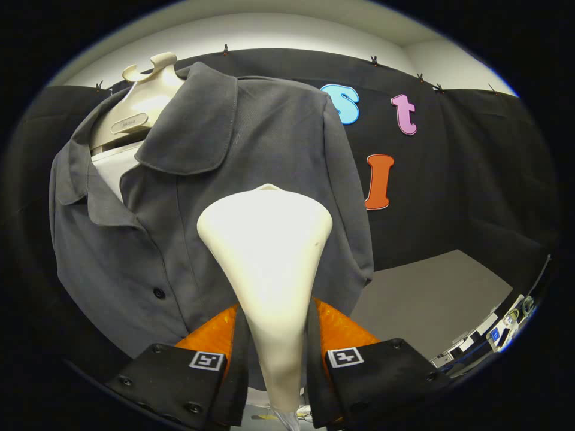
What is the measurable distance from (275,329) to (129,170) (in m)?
0.199

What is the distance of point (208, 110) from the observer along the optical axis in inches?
5.55

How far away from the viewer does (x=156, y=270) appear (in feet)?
0.553

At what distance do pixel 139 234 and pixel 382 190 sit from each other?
1.096 meters

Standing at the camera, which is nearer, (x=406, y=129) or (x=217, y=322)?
(x=217, y=322)

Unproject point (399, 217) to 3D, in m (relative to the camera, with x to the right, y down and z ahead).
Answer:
(0.704, 0.012, 1.060)

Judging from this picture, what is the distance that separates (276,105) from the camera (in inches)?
6.74

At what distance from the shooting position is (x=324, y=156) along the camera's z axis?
0.194m

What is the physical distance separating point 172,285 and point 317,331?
174mm

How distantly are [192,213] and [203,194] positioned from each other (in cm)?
2.5

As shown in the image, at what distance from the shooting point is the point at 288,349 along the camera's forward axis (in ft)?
0.320

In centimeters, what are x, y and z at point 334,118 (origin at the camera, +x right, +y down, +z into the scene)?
(5.5, -12.7, 18.8)

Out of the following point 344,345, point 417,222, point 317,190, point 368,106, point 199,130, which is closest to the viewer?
point 344,345

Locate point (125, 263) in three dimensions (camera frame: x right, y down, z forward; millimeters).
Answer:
(-182, 62, 153)

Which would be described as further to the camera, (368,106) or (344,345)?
(368,106)

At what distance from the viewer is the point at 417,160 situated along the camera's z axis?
0.948m

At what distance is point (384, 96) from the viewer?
2.553 ft

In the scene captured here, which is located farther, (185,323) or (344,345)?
(185,323)

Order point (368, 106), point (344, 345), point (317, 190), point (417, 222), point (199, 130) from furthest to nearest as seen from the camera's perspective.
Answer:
point (417, 222) → point (368, 106) → point (317, 190) → point (199, 130) → point (344, 345)

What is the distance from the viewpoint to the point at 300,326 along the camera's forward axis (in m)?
0.103

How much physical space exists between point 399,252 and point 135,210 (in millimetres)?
1391

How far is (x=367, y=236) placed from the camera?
0.205 m

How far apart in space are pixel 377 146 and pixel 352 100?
314mm
